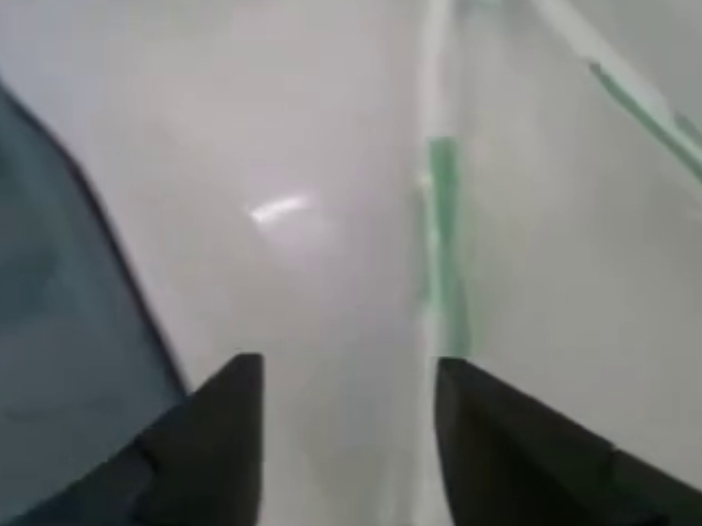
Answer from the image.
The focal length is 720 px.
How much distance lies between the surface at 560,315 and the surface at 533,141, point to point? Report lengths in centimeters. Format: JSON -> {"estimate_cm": 4.7}
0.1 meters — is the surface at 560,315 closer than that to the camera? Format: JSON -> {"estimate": false}
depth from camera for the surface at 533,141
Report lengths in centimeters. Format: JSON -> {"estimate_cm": 19.7}
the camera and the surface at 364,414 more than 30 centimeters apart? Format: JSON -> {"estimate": false}
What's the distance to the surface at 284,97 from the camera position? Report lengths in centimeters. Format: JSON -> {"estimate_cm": 20.3}
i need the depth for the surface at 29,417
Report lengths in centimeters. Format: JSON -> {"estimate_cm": 20.8}
